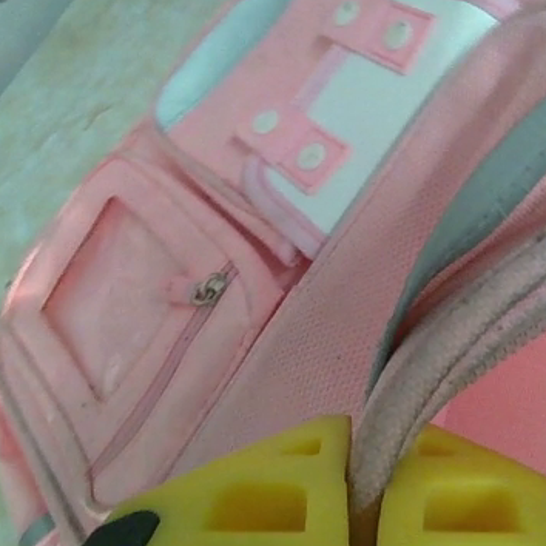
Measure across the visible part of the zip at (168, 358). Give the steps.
Real size ≈ 9.3 cm
Edge pixels: (97, 474), (223, 269)
Size in the image = √((223 − 97)² + (474 − 269)²) = 241 px
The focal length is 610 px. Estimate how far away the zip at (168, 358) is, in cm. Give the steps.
Distance from the camera = focal length × real size / size in the image = 610 × 9.3 / 241 = 23.5 cm
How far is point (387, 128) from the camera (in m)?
0.223
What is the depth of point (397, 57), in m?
0.235
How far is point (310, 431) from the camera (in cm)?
8.5
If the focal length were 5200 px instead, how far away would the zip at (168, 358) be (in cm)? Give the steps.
Distance from the camera = focal length × real size / size in the image = 5200 × 9.3 / 241 = 200.7 cm
